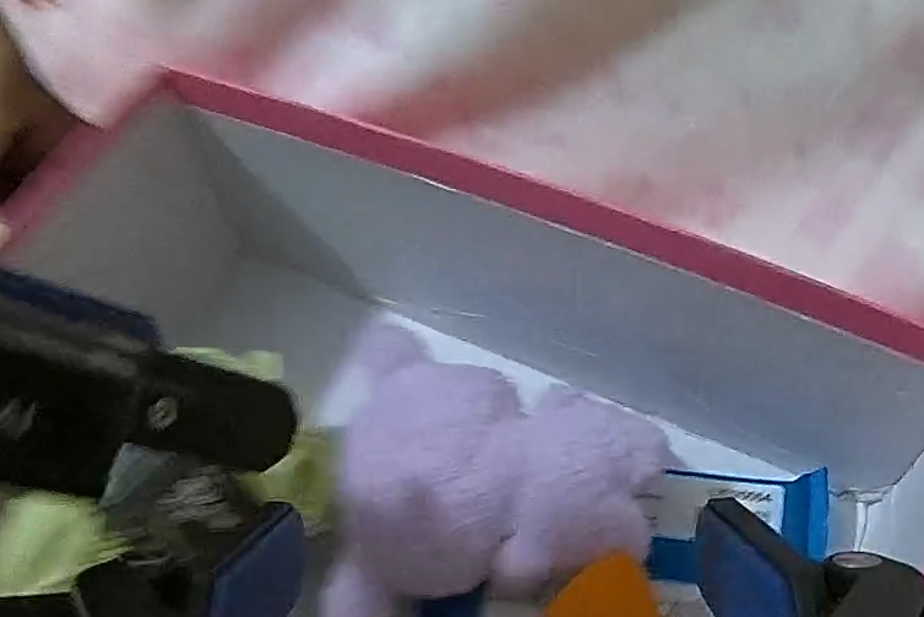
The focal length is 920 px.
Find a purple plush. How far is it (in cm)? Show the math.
Position in the image: (458, 491)
Edges: (338, 475), (644, 551)
Apparent size = sqrt((644 - 338)^2 + (551 - 475)^2) = 315 px
True size: about 9.5 cm
Depth = focal length * true size / apparent size = 920 * 9.5 / 315 = 27.7 cm
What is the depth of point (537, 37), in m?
0.268
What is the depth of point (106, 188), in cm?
28.6
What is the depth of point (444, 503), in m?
0.264
